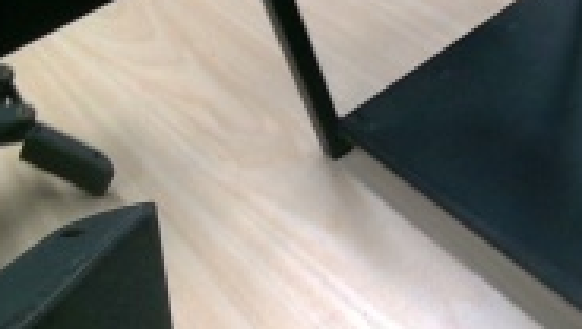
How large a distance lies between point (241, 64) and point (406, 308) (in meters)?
0.175

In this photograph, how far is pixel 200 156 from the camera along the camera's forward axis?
309 millimetres

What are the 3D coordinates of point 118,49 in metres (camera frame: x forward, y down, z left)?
(0.395, -0.061, 0.089)

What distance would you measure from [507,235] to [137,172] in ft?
0.538

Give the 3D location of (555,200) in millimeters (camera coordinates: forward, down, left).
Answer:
(230, 13, -93)

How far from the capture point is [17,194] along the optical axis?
12.81 inches

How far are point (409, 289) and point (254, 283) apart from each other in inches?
2.21

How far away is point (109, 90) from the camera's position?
367 mm

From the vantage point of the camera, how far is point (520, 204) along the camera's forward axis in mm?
234

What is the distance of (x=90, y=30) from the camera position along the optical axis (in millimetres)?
419

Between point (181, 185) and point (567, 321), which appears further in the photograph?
point (181, 185)

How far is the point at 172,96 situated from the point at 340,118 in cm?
10.3

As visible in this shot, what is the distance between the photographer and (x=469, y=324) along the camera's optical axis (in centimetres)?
21.0

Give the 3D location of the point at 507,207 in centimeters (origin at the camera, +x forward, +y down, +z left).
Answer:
(23.4, 1.5, -7.6)

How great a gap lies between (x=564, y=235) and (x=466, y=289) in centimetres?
3.8

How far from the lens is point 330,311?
0.230 m

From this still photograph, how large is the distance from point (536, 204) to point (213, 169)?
0.136 metres

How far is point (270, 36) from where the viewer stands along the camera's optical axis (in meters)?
0.365

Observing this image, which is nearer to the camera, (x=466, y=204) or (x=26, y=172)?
(x=466, y=204)

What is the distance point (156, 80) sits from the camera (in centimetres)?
36.3
